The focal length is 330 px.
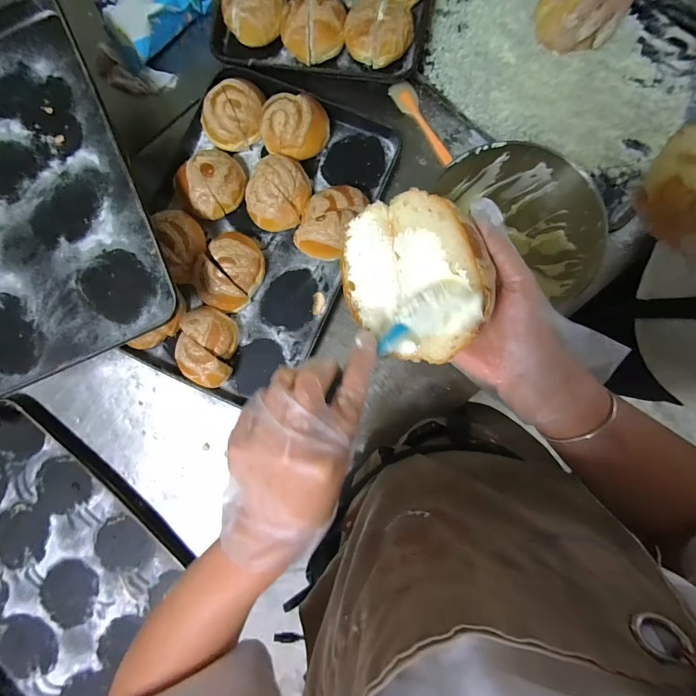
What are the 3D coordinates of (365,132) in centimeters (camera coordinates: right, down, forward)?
(3.4, -42.6, 66.0)

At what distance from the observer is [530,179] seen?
479mm

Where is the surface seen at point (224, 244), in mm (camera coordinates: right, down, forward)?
(-223, -187, 605)

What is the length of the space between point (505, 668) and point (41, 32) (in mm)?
981

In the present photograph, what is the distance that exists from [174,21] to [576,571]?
1012 millimetres

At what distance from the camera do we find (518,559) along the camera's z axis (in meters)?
0.20

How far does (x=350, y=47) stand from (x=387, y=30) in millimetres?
75

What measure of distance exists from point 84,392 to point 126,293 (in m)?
0.26

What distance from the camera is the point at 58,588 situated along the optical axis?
646 mm

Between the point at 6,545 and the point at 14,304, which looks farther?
the point at 6,545

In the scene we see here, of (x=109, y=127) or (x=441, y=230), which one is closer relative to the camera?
(x=441, y=230)

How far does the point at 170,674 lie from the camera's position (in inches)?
10.10

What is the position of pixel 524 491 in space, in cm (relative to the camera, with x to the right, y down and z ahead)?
(15.5, 12.5, 29.2)

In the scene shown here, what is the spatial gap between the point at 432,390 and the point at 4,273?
77.7cm

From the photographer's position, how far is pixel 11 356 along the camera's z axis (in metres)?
0.56

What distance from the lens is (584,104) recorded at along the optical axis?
617 millimetres

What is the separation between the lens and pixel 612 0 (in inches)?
21.33

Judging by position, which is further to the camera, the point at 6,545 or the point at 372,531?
the point at 6,545

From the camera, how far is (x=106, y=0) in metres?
0.65

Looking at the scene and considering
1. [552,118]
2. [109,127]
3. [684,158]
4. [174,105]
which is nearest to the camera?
[684,158]

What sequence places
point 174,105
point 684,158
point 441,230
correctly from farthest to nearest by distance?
point 174,105 > point 684,158 > point 441,230

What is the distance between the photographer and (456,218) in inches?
9.04

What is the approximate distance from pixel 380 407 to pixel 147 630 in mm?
441
